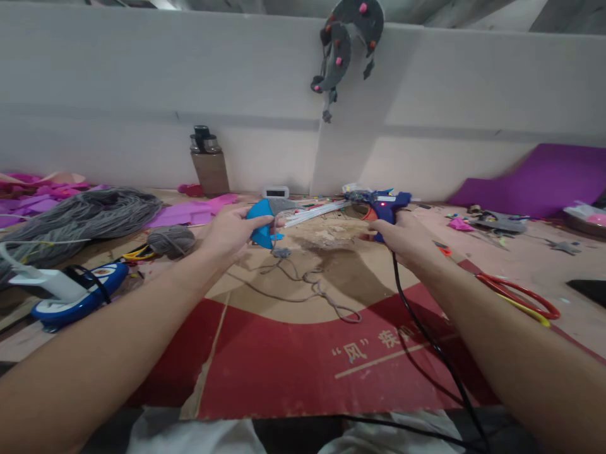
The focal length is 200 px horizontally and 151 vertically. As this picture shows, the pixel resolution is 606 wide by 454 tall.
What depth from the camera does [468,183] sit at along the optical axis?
67.5 centimetres

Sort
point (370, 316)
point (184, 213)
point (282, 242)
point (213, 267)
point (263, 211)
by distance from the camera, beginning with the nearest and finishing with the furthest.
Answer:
point (213, 267) < point (370, 316) < point (263, 211) < point (282, 242) < point (184, 213)

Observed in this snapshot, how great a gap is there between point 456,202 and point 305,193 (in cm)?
51.6

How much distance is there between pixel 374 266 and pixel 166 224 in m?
0.470

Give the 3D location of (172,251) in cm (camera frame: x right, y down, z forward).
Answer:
(-22.7, 5.7, 33.6)

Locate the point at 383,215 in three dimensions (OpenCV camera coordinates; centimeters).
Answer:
(12.2, -2.3, 31.1)

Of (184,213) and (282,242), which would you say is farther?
(184,213)

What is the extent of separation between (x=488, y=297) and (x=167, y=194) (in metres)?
0.770

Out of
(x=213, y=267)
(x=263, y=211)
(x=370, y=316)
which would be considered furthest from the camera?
(x=263, y=211)

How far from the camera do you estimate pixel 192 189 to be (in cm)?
61.8

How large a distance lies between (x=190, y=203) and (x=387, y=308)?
0.523m

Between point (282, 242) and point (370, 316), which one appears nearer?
point (370, 316)

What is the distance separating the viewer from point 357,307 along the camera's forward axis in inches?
11.17

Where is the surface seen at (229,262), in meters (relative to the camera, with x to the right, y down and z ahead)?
(-0.098, 0.062, 0.259)

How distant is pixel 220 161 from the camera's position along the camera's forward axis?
21.58 inches

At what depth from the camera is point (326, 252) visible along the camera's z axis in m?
0.398

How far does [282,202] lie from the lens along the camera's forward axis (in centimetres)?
33.0

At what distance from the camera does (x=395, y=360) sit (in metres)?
0.227

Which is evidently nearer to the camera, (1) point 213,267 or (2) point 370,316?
(1) point 213,267

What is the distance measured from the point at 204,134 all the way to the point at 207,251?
0.442 m

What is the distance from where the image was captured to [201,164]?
0.541m

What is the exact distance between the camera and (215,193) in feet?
2.039

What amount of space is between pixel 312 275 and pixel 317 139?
1.468 ft
